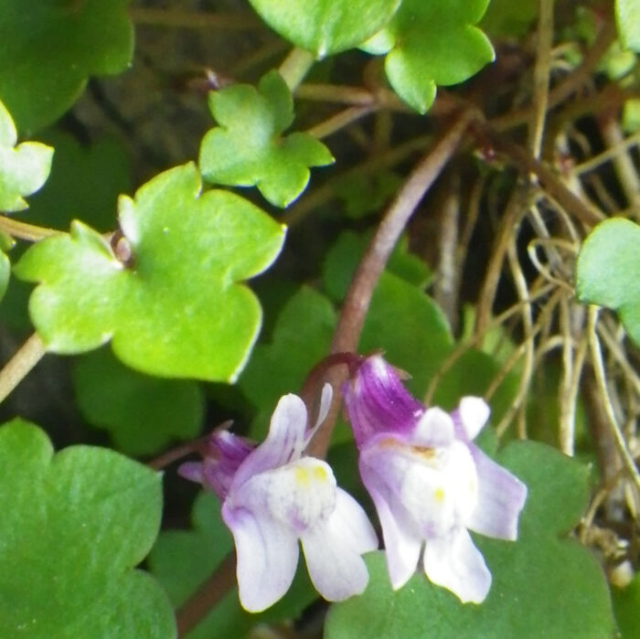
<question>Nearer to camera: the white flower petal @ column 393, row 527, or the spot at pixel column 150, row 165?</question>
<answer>From the camera's viewpoint, the closer of the white flower petal @ column 393, row 527 and the spot at pixel column 150, row 165 is the white flower petal @ column 393, row 527.</answer>
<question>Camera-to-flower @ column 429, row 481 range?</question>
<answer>The flower @ column 429, row 481 appears at a camera distance of 0.063 meters.</answer>
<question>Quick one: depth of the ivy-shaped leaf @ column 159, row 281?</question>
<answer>The ivy-shaped leaf @ column 159, row 281 is at a depth of 0.066 meters.</answer>
